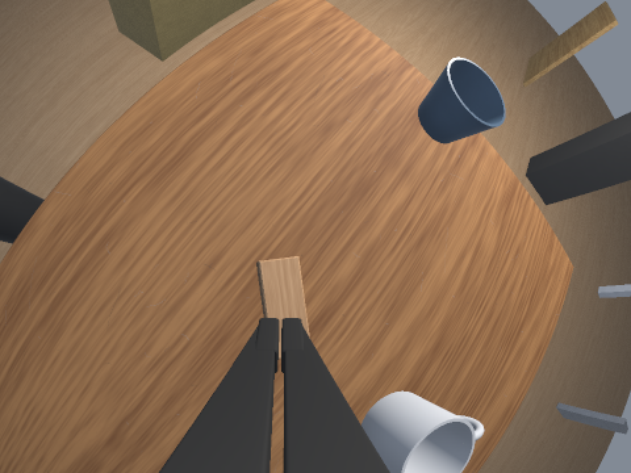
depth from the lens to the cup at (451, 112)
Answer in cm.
27.5

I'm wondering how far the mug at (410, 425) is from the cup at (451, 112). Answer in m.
0.289

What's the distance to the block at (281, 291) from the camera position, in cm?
23.8

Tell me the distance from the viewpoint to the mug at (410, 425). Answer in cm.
21.1

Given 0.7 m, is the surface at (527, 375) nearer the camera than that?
Yes.

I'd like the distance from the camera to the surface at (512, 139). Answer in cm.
159.2

